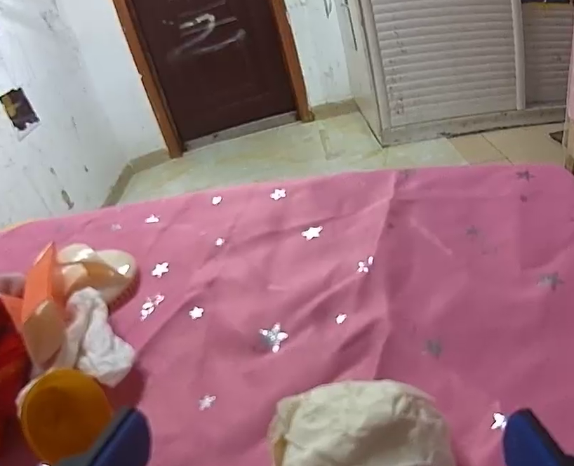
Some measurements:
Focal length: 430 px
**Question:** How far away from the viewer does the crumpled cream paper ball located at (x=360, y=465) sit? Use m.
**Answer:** I'd estimate 0.100 meters.

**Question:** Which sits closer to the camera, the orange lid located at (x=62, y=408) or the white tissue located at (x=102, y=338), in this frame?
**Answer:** The closer one is the orange lid.

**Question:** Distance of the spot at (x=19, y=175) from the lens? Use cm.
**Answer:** The depth is 152.7 centimeters.

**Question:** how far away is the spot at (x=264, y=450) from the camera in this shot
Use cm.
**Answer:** Close to 14.2 centimeters.

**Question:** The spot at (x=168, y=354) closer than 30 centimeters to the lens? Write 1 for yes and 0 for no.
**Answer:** 1

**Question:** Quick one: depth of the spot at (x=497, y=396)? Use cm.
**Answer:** Approximately 13.3 centimeters.

